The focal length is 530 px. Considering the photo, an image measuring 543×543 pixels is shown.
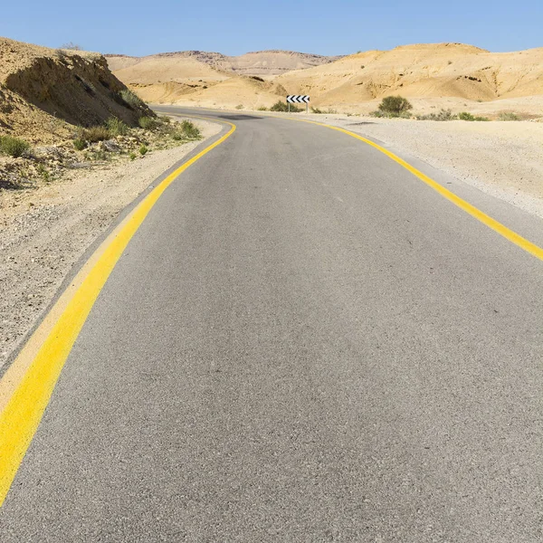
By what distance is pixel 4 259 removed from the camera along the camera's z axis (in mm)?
5133

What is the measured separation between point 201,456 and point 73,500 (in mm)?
528

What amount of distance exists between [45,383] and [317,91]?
7560 cm

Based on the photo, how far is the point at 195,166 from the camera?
10500 millimetres

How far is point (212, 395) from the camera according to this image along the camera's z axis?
276 cm

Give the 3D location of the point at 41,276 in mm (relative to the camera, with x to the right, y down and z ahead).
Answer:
(-2002, 43, 4625)

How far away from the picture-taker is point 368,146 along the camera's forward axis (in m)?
13.2

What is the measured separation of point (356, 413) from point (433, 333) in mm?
1021

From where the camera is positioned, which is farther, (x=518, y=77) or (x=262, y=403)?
(x=518, y=77)

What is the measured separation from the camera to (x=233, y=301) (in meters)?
3.90

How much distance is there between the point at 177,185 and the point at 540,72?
60236 millimetres

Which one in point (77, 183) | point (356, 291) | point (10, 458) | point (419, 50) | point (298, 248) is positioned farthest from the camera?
point (419, 50)

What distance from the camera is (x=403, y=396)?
269 centimetres

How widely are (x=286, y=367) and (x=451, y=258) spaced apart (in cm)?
236

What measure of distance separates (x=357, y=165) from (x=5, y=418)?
8.47 metres

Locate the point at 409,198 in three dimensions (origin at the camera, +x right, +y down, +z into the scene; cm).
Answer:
(184, -97, 711)

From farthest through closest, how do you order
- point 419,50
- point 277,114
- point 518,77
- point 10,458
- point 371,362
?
point 419,50 → point 518,77 → point 277,114 → point 371,362 → point 10,458

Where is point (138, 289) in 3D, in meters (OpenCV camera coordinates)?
(-1.05, 0.14, 4.20)

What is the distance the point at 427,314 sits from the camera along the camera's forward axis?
3.60m

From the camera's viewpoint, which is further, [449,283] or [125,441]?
[449,283]

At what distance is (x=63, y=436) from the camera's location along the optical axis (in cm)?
247

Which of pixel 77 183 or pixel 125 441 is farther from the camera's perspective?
pixel 77 183

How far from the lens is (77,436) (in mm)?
2471
